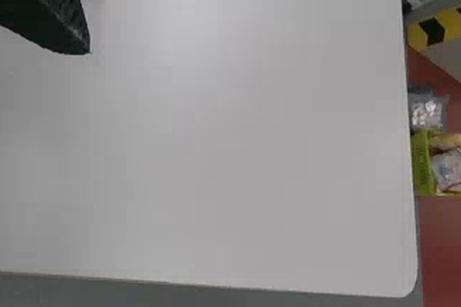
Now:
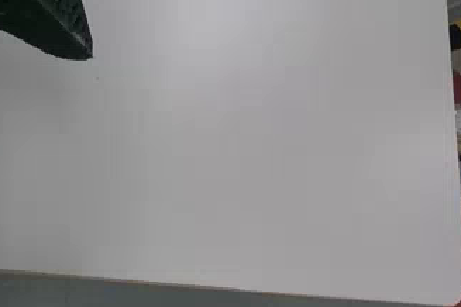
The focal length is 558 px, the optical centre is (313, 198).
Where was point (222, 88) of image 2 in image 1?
[151, 86]
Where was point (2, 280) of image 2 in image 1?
out of view
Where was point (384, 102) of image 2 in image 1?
[329, 97]
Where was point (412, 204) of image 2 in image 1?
[359, 199]
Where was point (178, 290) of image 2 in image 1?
[152, 286]
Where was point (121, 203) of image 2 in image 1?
[40, 200]
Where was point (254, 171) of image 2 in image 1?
[185, 167]
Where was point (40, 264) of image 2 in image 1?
out of view
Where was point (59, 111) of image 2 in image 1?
out of view
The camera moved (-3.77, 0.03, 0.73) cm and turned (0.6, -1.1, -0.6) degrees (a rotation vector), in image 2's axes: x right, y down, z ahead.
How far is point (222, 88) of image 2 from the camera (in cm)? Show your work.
Same point in image 1: (151, 86)
Lens distortion: small
Corrected for the turn = (151, 86) rotated by (-0.6, 1.1, 0.6) degrees = (164, 91)
Shift in x = 164 - 222 = -58 px
Pixels from centre = 164 - 313 = -149 px
Depth = (focal length * move right - pixels from centre * move ahead) / shift = (558 * (-3.77) - (-149) * 0.73) / (-58) = (-2103.66 - (-108.77)) / (-58) = -1994.89 / (-58) = 34.4 cm
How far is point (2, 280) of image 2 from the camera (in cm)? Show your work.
Same point in image 1: out of view, so can't triangulate
Depth ~ 98.5 cm
